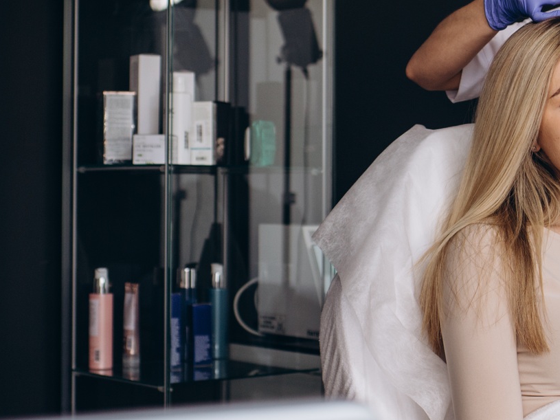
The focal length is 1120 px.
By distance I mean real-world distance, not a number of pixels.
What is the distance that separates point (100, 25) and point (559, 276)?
51.2 inches

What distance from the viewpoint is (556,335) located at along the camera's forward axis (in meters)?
1.66

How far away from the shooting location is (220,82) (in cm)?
256

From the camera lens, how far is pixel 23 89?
256 cm

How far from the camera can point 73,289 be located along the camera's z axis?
2599mm

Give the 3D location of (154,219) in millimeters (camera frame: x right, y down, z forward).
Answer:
(-276, 21, 2481)

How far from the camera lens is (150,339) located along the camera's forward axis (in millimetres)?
2494

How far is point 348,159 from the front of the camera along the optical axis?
3.13 metres

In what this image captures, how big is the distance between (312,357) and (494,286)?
1.12 metres

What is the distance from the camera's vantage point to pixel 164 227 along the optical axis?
2.47 metres

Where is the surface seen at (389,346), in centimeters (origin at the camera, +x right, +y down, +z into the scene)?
(17, 21, 176)

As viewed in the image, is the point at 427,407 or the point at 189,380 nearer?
the point at 427,407

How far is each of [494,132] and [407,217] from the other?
0.19 m

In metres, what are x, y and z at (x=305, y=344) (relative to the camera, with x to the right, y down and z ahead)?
(0.06, 0.32, 2.69)

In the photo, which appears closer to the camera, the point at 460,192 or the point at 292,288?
the point at 460,192

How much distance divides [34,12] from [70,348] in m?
0.77

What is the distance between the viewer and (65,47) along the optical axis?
260cm

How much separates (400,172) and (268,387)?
0.96 meters

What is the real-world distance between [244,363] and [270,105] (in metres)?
0.60

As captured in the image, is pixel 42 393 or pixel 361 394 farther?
pixel 42 393

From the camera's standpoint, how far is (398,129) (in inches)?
128
